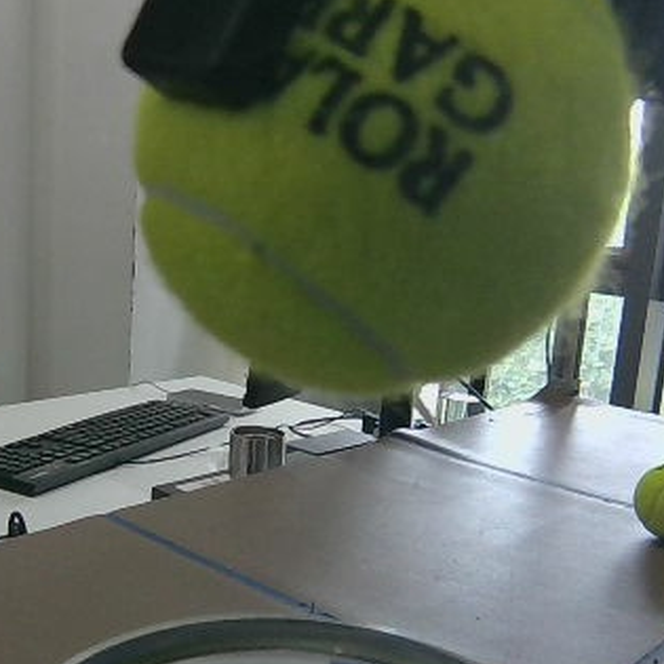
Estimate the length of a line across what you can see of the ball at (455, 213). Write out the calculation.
Physical size ≈ 4.5 cm
Opposite edges: (291, 35), (549, 316)
Apparent size = sqrt((549 - 291)^2 + (316 - 35)^2) = 381 px
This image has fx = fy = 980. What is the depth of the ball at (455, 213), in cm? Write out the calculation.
Distance = focal length * physical size / apparent size = 980 * 4.5 / 381 = 11.6 cm
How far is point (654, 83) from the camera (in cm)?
15.5
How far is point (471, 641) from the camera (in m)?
0.61
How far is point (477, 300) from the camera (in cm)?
11.3
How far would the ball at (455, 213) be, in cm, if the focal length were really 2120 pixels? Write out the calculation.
Distance = focal length * physical size / apparent size = 2120 * 4.5 / 381 = 25.0 cm
